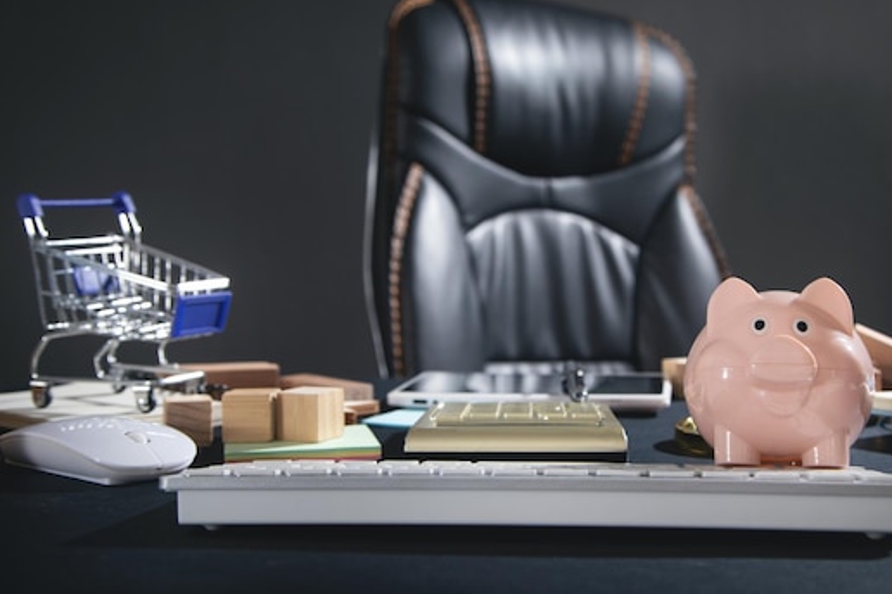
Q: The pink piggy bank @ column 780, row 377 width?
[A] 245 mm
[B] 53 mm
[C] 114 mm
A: C
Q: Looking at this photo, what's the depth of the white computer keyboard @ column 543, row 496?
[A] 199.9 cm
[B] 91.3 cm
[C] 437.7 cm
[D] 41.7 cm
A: B
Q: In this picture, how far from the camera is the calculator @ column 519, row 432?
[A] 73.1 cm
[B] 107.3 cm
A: B
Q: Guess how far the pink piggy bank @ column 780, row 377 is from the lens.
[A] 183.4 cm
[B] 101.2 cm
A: B
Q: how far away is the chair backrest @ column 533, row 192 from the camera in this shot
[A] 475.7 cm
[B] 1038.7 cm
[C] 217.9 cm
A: C
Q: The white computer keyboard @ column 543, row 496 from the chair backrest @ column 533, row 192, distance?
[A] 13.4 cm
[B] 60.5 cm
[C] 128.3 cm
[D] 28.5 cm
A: C
